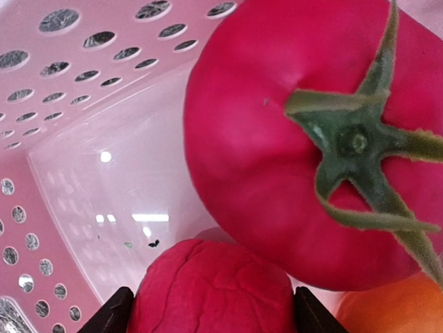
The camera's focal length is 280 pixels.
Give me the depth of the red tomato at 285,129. 2.0 in
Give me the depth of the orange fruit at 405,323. 2.9 in
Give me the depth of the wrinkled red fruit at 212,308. 2.7 in
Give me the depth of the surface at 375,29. 1.7 in
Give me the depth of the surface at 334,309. 4.5 in
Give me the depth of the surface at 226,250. 3.5 in
